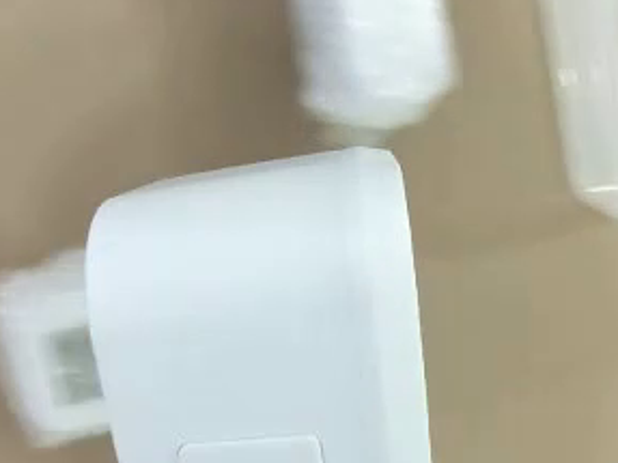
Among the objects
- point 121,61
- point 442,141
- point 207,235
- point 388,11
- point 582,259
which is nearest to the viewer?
point 207,235

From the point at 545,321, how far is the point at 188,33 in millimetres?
294

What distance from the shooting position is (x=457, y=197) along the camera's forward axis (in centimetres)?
47.7

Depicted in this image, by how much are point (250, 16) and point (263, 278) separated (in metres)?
0.356

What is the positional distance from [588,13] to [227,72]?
20.7 cm

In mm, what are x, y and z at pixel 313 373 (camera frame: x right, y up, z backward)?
(1, -18, -99)

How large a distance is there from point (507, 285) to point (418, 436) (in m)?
0.409

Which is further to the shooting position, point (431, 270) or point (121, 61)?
point (431, 270)

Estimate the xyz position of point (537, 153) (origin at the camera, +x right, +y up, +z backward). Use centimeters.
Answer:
(14.5, 5.1, -48.4)

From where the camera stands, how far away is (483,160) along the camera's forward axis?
1.563ft

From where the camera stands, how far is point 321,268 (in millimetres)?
98

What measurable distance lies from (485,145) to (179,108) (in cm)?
18.6

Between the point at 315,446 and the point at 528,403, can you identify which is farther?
the point at 528,403

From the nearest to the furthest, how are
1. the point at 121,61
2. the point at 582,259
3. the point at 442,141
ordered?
the point at 121,61
the point at 442,141
the point at 582,259

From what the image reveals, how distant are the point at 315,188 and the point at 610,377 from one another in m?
0.490

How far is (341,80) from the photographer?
376mm

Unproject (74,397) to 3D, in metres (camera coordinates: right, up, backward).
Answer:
(-0.117, -0.081, -0.371)

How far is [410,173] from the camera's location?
1.532 feet

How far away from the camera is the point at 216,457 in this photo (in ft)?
0.336

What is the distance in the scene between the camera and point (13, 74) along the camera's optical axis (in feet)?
1.328

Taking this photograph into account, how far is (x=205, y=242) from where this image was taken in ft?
0.328

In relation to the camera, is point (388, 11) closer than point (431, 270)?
Yes

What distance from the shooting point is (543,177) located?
488 millimetres
